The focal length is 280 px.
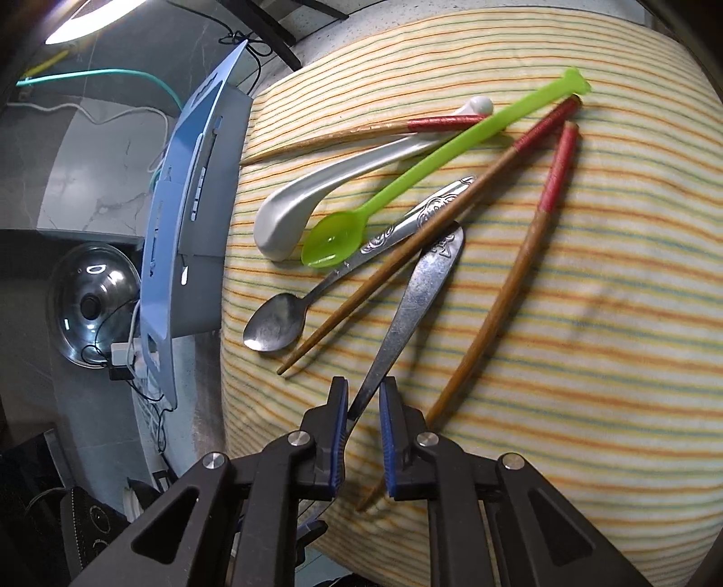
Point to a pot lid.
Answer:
[93,303]

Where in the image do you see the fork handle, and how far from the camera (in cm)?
(389, 271), 12.1 cm

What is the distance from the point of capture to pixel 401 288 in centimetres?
12.4

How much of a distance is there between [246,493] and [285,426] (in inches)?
4.16

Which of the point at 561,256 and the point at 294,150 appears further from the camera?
the point at 294,150

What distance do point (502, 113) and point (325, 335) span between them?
0.136 m

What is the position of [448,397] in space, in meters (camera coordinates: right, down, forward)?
(0.035, 0.034, 0.105)

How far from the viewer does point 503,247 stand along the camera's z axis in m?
0.097

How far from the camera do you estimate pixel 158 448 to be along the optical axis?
0.519 m

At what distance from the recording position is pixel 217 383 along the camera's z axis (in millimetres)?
274

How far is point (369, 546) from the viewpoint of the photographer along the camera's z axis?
0.129 m

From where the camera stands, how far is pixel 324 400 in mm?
150

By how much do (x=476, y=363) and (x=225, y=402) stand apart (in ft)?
0.671

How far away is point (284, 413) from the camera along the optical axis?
0.542ft

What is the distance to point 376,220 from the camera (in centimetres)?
13.1

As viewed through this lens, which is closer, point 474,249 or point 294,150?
point 474,249

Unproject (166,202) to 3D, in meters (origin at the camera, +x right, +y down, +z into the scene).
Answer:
(-0.261, -0.148, 0.282)

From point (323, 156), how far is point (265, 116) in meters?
0.109
